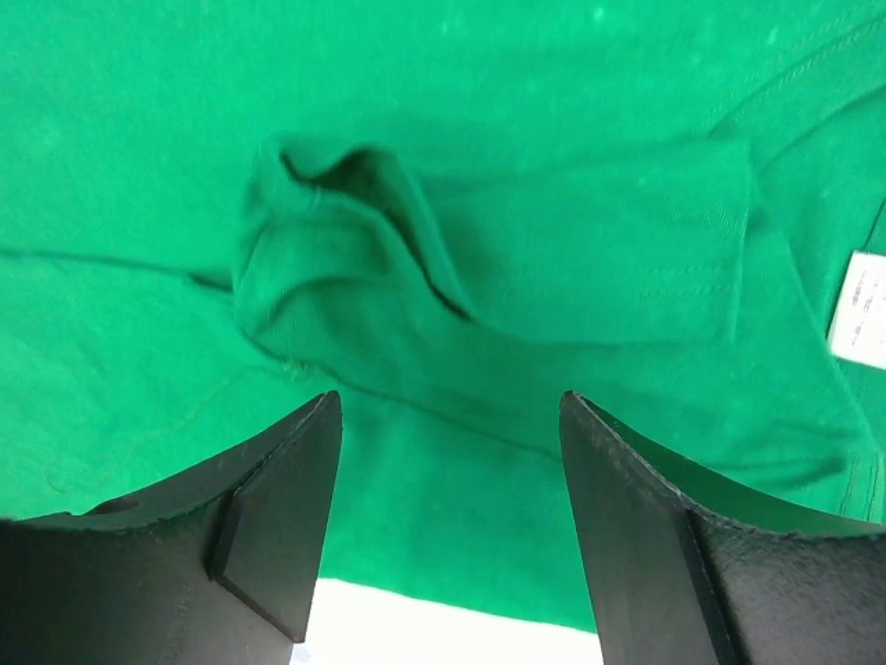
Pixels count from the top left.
With 0.048 meters more along my pointing direction, would I still be short of the white label at (856, 338)? -> No.
